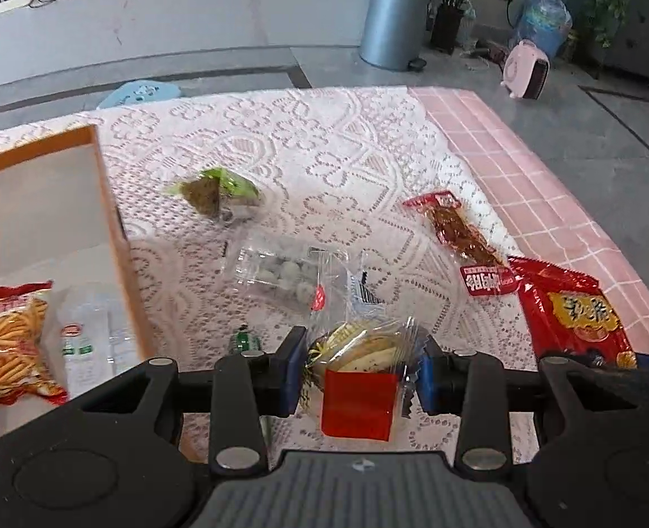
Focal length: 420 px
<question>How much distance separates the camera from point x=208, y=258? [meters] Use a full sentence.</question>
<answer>The camera sees point x=208, y=258 at a depth of 0.335 m.</answer>
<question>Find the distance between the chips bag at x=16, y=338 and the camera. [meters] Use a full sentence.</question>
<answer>The estimated depth of the chips bag at x=16, y=338 from the camera is 0.211 m.</answer>
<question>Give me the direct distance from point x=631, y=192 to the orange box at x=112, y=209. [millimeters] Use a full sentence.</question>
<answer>Between point x=631, y=192 and the orange box at x=112, y=209, the distance is 1667 mm.</answer>
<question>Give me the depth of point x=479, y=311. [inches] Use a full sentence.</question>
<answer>The range from the camera to point x=479, y=311 is 13.0 in.</answer>
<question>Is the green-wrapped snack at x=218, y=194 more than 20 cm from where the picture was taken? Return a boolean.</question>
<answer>True</answer>
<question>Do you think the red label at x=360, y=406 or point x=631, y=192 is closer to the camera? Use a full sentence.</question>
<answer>Depth-wise, of the red label at x=360, y=406 and point x=631, y=192, the nearer is the red label at x=360, y=406.</answer>
